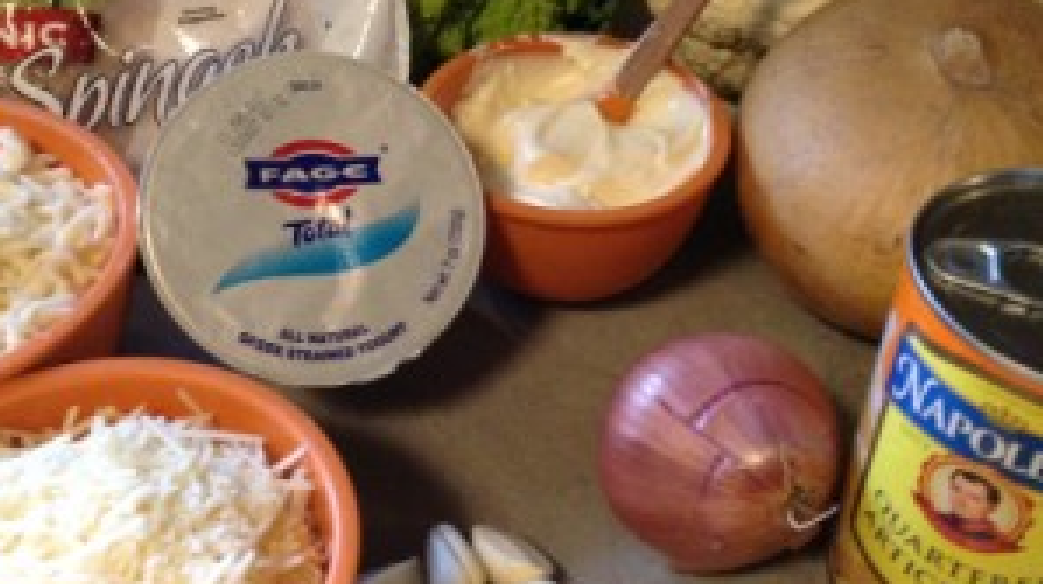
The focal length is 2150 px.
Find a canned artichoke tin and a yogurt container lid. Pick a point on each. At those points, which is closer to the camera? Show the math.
Canned artichoke tin: pixel (1034, 421), depth ≈ 46.2 cm
Yogurt container lid: pixel (313, 218), depth ≈ 56.2 cm
Comparison: 46.2 < 56.2
Answer: canned artichoke tin
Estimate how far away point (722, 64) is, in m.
0.66
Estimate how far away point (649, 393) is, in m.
0.54
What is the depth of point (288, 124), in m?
0.56
